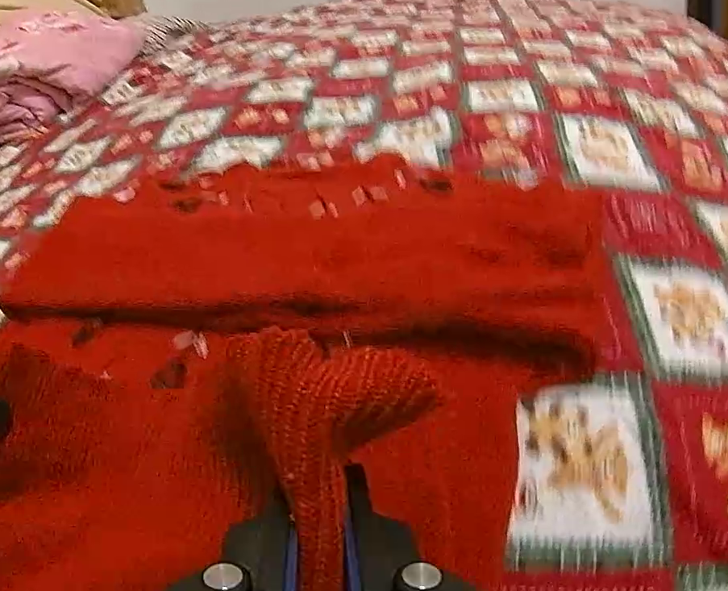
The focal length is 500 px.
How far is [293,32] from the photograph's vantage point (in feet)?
3.296

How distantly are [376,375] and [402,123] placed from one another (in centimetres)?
44.3

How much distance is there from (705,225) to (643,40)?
0.650m

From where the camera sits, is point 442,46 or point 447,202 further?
point 442,46

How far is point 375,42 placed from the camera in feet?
2.659

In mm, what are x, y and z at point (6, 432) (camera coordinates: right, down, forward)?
(-188, 68, 204)

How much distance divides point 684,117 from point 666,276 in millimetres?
329

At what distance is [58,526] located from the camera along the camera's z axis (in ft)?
0.551

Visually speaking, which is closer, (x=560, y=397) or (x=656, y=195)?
(x=560, y=397)

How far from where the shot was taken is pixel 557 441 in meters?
0.207

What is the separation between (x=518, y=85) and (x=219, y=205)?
379 mm

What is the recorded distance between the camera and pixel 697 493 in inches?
6.88

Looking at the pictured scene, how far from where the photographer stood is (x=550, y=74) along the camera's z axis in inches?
22.02

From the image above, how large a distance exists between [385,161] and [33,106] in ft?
2.880

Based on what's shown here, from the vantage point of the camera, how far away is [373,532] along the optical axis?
0.279ft

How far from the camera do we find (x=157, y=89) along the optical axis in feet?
2.708

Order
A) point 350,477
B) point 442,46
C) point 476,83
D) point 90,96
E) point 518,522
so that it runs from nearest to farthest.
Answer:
point 350,477 < point 518,522 < point 476,83 < point 442,46 < point 90,96

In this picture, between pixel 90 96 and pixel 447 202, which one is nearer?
pixel 447 202

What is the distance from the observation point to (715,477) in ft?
0.584

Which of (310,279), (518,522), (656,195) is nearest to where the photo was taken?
(518,522)

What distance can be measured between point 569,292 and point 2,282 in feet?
1.576

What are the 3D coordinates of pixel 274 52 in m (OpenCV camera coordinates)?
(-0.159, -0.471, 0.863)

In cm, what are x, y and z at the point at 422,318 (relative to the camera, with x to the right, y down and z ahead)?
(2.9, 1.1, 24.8)
